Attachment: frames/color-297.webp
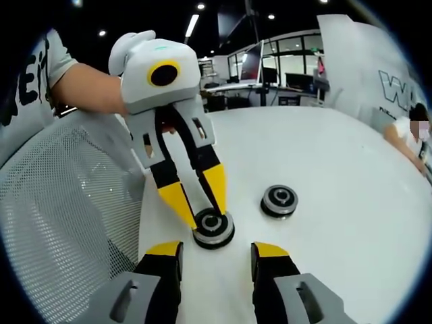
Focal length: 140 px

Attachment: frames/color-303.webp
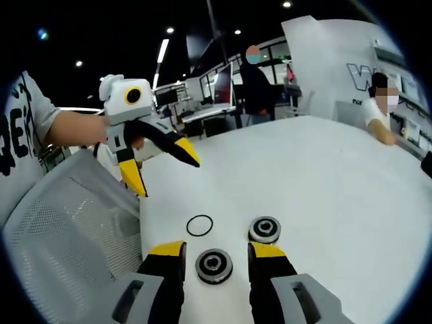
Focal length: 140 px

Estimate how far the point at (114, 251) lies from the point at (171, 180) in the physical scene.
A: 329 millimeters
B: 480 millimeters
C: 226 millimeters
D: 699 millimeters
C: 226 millimeters
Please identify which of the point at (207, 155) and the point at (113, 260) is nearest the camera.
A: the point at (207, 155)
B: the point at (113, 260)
B: the point at (113, 260)
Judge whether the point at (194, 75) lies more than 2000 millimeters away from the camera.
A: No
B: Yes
B: Yes
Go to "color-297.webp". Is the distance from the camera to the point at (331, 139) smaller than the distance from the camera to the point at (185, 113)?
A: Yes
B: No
B: No
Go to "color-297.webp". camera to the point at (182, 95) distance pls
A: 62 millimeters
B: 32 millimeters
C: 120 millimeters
C: 120 millimeters
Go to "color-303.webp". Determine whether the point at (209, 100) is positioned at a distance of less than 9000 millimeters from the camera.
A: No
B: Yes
B: Yes
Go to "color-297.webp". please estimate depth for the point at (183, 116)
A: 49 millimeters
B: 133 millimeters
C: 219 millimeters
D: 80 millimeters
B: 133 millimeters
